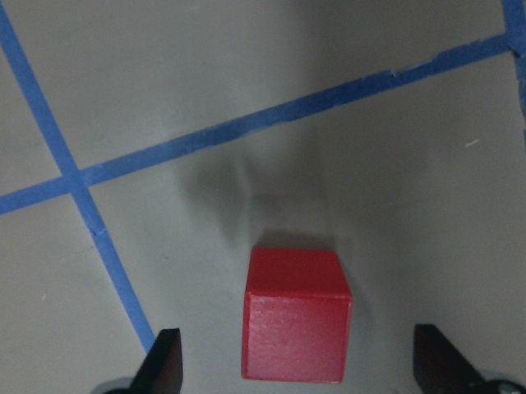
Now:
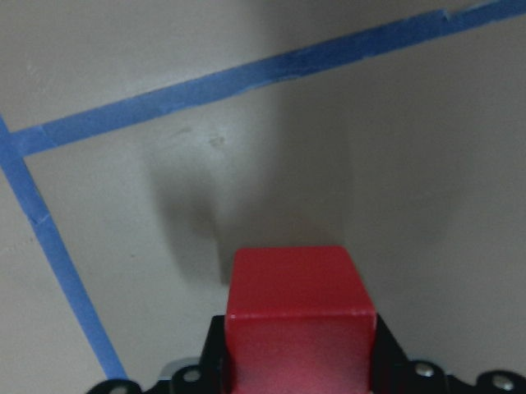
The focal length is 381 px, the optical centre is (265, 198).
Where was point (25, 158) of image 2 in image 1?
[89, 187]
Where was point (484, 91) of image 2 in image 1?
[427, 127]
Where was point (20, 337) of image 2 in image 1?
[82, 324]
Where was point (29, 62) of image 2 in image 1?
[93, 119]
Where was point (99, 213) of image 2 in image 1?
[142, 226]
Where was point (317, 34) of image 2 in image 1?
[298, 91]
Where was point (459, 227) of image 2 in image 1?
[417, 230]
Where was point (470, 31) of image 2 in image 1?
[412, 84]
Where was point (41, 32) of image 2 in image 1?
[102, 98]
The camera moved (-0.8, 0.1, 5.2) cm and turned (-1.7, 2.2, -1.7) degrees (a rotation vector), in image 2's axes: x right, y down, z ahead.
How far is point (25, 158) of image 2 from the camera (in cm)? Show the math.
Match in image 1: (89, 187)
Lens distortion: small
Corrected for the turn = (89, 187) rotated by (1.7, -2.2, 1.7) degrees = (71, 170)
Shift in x = 71 − 25 = 46 px
Pixels from centre = 71 − 265 = -194 px
Depth = (focal length × move right − pixels from centre × move ahead) ÷ shift = (381 × (-0.8) − (-194) × 5.2) ÷ 46 = (-304.8 − (-1008.8)) ÷ 46 = 704 ÷ 46 = 15.3 cm
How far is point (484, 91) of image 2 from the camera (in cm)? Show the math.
Match in image 1: (427, 127)
Lens distortion: small
Corrected for the turn = (427, 127) rotated by (1.7, -2.2, 1.7) degrees = (413, 121)
Shift in x = 413 − 484 = -71 px
Pixels from centre = 413 − 265 = 148 px
Depth = (focal length × move right − pixels from centre × move ahead) ÷ shift = (381 × (-0.8) − 148 × 5.2) ÷ (-71) = (-304.8 − 769.6) ÷ (-71) = -1074.4 ÷ (-71) = 15.1 cm
